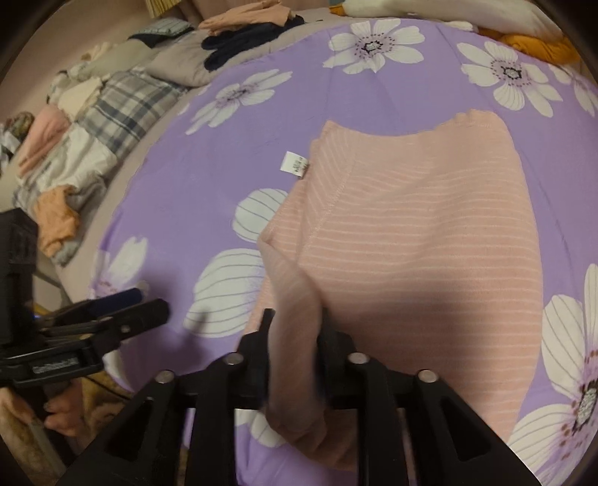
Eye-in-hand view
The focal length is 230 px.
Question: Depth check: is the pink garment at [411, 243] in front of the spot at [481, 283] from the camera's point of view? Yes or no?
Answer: no

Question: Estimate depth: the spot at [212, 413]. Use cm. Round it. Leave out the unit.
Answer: 5

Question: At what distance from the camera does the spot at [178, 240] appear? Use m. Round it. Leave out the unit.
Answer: 0.24

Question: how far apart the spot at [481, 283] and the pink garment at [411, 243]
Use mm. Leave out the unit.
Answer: 44

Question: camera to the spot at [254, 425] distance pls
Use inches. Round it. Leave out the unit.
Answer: 5

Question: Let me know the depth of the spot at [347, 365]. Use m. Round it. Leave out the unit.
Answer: 0.07

